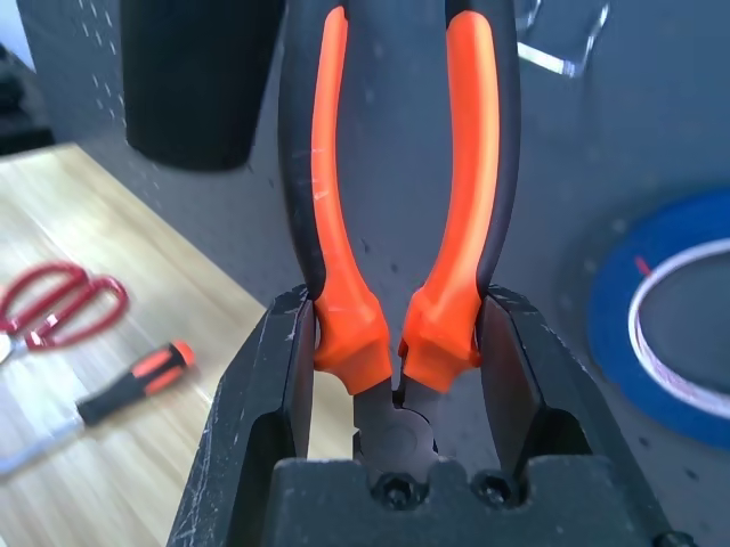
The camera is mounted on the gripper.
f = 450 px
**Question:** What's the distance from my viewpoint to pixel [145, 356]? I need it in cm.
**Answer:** Around 37.2 cm.

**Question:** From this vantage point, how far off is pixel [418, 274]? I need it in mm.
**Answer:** I'd estimate 289 mm.

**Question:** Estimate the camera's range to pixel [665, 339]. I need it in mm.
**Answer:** Maybe 203 mm.

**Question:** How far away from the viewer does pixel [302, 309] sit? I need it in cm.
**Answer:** The depth is 10.7 cm.

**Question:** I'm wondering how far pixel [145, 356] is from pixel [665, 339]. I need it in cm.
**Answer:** 36.1 cm

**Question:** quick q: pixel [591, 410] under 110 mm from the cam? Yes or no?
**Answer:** yes

